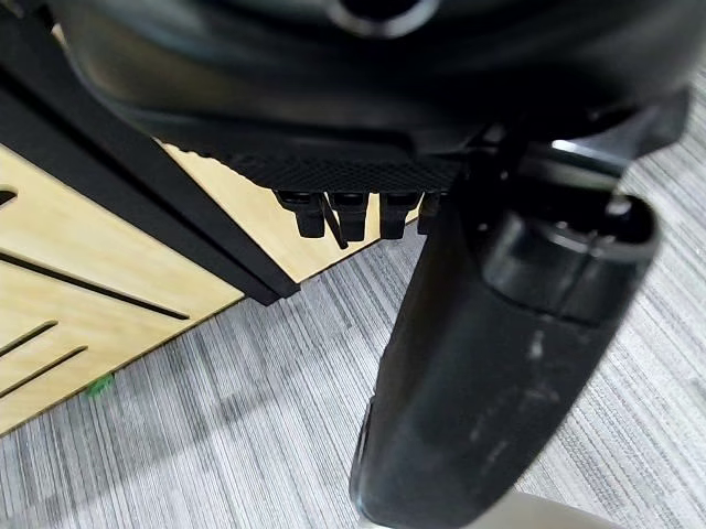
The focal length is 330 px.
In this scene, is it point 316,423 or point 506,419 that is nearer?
point 506,419

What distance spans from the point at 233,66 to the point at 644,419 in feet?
2.478

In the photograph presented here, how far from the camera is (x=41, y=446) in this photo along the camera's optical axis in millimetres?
736

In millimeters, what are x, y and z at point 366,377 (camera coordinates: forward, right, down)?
(687, -6, 205)

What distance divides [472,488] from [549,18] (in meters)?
0.083

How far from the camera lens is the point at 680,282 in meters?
0.620

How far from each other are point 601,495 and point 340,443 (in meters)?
0.447

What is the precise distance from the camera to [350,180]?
0.074 meters

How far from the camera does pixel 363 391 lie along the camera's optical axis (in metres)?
0.679

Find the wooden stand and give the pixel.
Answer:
(98, 298)

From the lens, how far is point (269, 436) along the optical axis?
68.0cm

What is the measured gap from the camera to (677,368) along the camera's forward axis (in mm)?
578

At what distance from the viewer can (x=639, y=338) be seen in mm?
601

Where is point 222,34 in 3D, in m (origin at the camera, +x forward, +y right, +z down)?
(0.038, -0.017, -0.028)

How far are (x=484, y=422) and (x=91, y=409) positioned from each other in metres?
0.980

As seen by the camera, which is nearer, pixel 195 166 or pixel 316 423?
pixel 195 166

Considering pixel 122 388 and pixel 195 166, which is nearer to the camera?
pixel 195 166

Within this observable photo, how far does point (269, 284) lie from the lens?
708 millimetres
